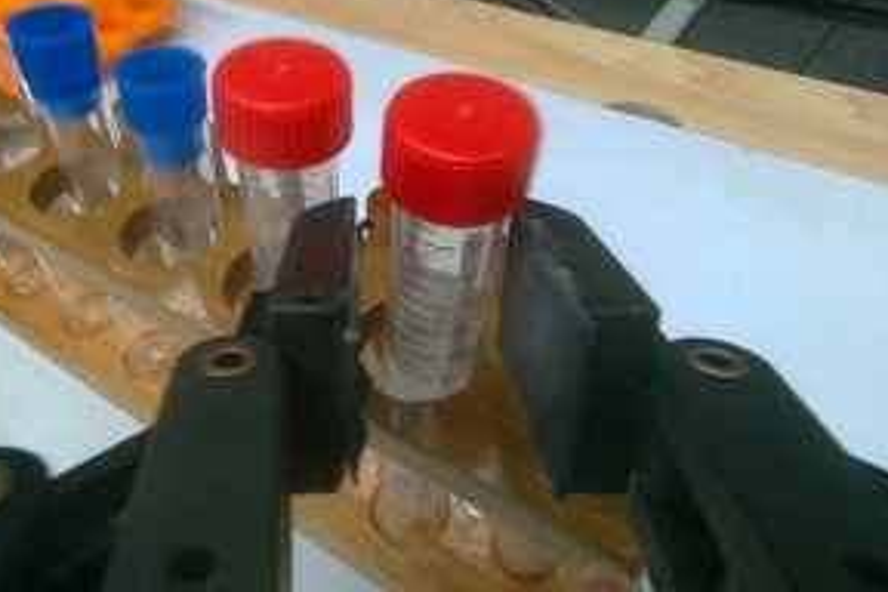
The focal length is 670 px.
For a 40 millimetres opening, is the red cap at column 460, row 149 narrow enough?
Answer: yes
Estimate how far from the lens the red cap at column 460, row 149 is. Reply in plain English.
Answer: Judging by eye, the red cap at column 460, row 149 is 69 millimetres from the camera.
